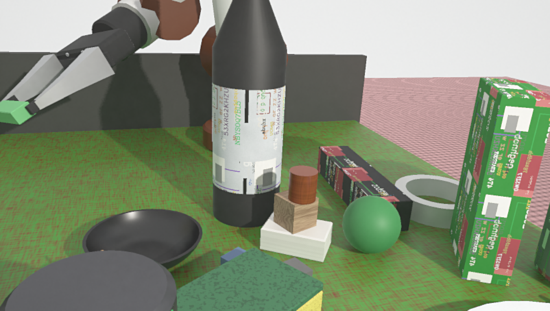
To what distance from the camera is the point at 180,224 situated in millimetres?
447

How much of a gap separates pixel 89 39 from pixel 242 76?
11.97 inches

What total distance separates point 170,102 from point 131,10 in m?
0.198

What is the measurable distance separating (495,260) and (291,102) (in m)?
0.544

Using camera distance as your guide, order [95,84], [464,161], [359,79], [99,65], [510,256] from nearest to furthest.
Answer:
1. [510,256]
2. [464,161]
3. [99,65]
4. [95,84]
5. [359,79]

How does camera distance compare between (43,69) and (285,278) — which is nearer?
(285,278)

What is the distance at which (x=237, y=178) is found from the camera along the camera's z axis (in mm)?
462

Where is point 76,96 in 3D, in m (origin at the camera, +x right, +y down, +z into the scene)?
(-0.336, -0.100, 0.756)

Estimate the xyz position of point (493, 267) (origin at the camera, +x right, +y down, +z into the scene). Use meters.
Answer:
(0.195, 0.100, 0.397)

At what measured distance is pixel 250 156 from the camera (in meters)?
0.453

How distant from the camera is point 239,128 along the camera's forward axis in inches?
17.46

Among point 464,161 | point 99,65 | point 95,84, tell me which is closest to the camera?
point 464,161

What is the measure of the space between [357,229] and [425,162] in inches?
12.96

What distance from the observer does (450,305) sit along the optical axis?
0.372 m

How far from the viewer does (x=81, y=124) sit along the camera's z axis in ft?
2.536

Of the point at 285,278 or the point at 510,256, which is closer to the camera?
the point at 285,278

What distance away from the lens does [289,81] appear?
33.83 inches

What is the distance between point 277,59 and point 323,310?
23.3 centimetres

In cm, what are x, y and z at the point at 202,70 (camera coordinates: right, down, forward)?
(-13.0, -15.4, 80.3)

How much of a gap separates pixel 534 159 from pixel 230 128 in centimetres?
27.0

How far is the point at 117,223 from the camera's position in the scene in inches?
17.27

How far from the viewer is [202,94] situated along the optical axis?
81.8 cm
